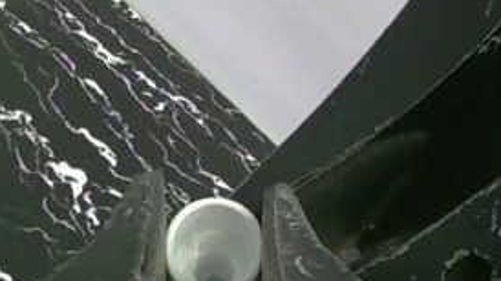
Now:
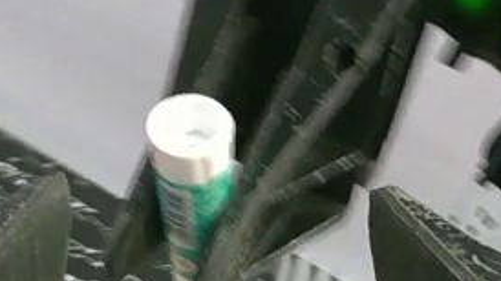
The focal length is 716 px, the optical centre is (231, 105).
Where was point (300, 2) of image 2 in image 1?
moved
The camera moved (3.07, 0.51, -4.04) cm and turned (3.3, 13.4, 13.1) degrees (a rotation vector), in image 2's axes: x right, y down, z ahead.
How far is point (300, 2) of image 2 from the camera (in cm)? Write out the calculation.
Match in image 1: it moved, so can't triangulate
Depth ≈ 21.9 cm
